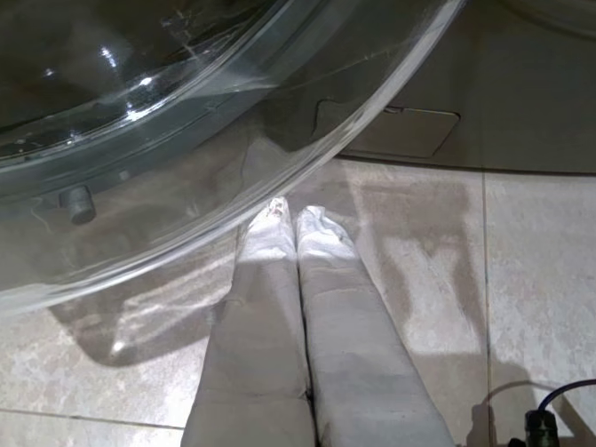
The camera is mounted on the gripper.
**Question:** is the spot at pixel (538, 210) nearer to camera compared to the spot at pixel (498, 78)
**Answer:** no

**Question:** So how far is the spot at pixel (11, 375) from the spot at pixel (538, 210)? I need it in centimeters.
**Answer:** 75.0 centimeters

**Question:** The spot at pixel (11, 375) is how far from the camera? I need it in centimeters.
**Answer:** 68.3 centimeters

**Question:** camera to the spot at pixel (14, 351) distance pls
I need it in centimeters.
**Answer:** 69.4 centimeters

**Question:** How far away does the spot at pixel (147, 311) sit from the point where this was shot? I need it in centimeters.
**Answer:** 73.6 centimeters

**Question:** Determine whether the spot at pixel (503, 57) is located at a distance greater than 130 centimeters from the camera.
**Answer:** no

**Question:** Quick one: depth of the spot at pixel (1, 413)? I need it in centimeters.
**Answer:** 66.4 centimeters

